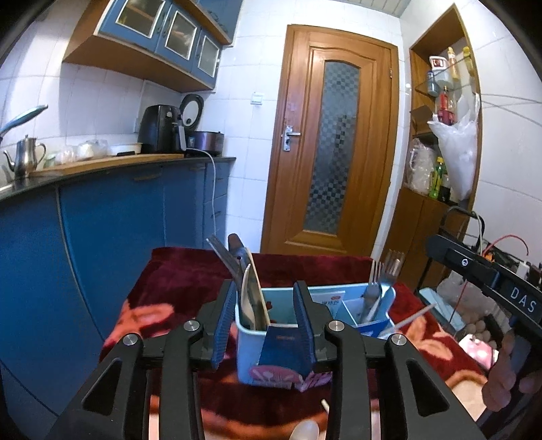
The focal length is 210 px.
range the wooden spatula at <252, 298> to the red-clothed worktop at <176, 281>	22.8 centimetres
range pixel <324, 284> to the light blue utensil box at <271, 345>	28.3 centimetres
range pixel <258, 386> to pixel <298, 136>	140.8 centimetres
